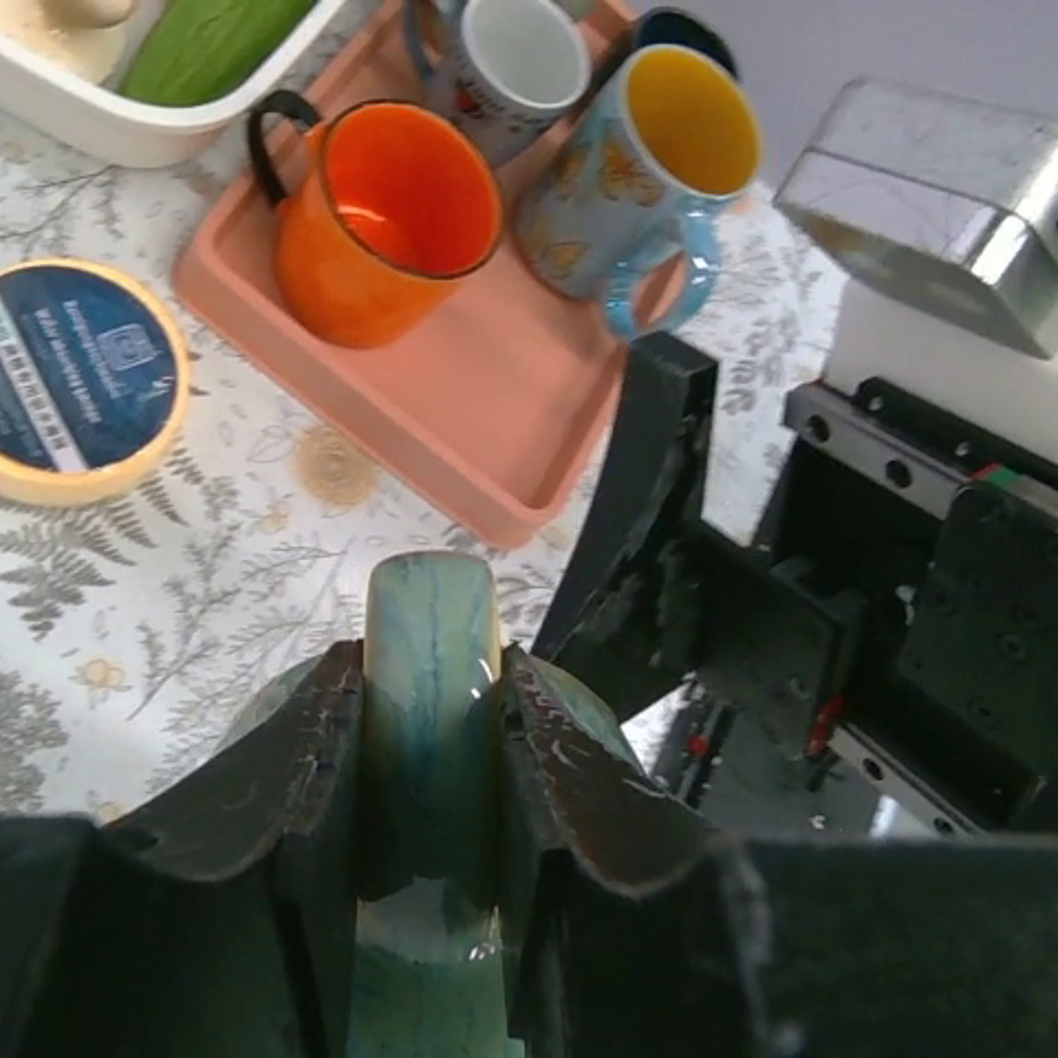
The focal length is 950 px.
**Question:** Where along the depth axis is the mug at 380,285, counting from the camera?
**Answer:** 42.0 cm

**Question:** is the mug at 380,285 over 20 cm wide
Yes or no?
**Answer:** no

